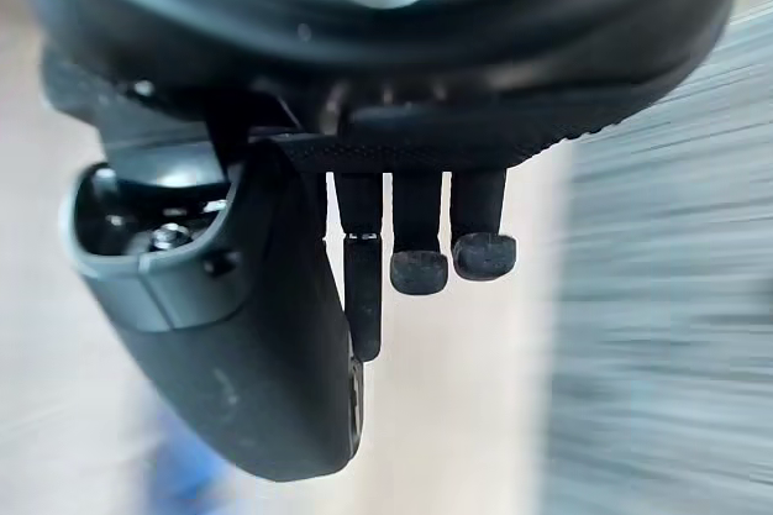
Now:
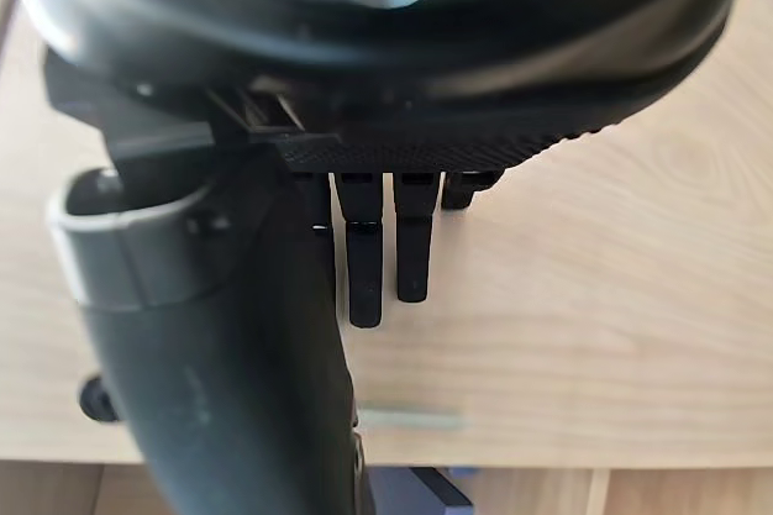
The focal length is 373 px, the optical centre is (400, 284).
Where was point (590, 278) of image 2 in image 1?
hidden
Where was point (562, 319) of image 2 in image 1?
hidden
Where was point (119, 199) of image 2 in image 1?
on the gripper
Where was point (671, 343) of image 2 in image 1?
hidden
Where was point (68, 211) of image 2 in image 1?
on the gripper
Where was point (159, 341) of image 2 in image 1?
on the gripper
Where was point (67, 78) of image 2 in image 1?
on the gripper
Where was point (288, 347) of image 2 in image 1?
on the gripper
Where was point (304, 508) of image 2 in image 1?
on the gripper
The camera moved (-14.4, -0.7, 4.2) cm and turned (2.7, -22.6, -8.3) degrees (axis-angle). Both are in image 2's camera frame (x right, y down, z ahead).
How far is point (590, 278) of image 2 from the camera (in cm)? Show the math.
Same point in image 1: hidden, so can't triangulate
Depth by eye ≈ 23.7 cm
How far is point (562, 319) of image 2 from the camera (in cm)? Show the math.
Same point in image 1: hidden, so can't triangulate
Depth by eye ≈ 22.8 cm
